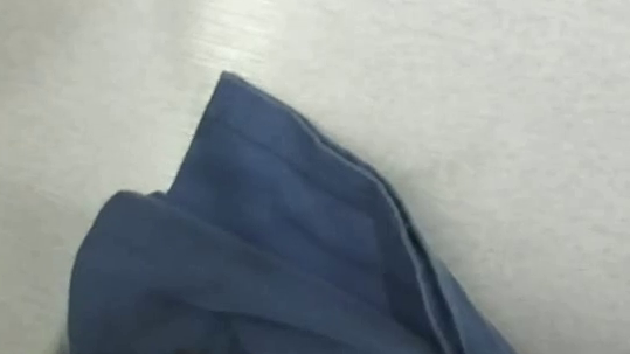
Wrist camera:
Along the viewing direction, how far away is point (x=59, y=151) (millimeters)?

329 mm.

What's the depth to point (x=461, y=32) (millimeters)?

297 mm.

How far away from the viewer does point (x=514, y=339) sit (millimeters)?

300 mm.

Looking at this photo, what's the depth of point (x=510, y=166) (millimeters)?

297 mm.

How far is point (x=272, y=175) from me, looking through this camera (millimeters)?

310 mm.

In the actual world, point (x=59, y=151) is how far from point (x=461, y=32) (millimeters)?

156 mm.

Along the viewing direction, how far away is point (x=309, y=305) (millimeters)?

304 mm.

